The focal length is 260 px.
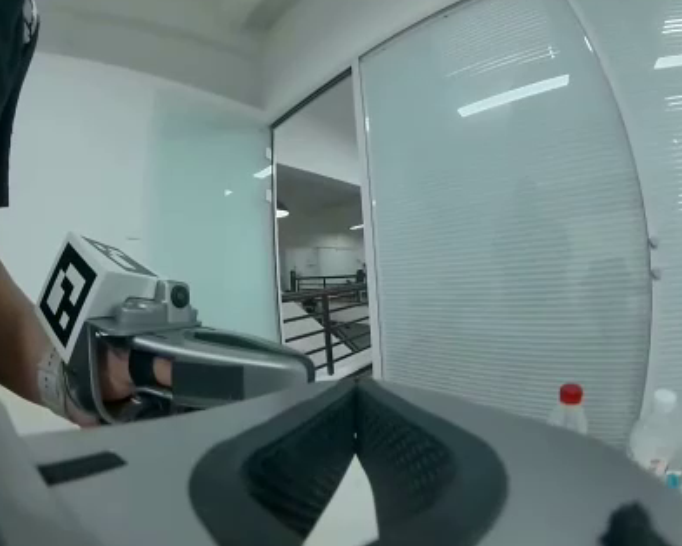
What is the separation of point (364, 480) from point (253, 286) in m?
1.559

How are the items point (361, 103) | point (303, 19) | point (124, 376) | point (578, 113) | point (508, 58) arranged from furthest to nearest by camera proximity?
1. point (303, 19)
2. point (361, 103)
3. point (508, 58)
4. point (578, 113)
5. point (124, 376)

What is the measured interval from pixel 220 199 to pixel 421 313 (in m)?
1.470

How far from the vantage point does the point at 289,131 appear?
82.56 inches

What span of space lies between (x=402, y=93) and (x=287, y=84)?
3.583 feet

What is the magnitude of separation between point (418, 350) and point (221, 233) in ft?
4.611

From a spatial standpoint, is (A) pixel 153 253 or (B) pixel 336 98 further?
(B) pixel 336 98

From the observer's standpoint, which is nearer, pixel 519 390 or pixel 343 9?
pixel 519 390

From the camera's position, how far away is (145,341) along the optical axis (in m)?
0.126

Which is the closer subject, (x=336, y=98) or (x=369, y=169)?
(x=369, y=169)

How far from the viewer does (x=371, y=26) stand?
3.859 ft

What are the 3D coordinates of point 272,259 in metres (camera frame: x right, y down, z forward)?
(-0.521, -0.095, 1.961)

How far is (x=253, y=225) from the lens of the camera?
6.075 ft

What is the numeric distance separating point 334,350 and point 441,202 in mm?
2467

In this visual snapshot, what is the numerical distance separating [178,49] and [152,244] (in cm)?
153.3

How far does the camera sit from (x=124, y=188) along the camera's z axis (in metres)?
1.245

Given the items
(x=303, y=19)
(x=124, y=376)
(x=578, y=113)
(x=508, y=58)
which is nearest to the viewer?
(x=124, y=376)

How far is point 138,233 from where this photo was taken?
130.9 centimetres

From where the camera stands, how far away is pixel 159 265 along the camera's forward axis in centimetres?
139.1

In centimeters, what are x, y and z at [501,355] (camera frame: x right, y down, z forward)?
(62.0, 33.1, 90.5)

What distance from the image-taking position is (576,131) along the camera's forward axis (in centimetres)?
64.7

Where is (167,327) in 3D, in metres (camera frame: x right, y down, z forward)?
(-0.118, 0.039, 0.163)

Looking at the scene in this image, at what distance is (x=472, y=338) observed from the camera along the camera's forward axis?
3.228ft
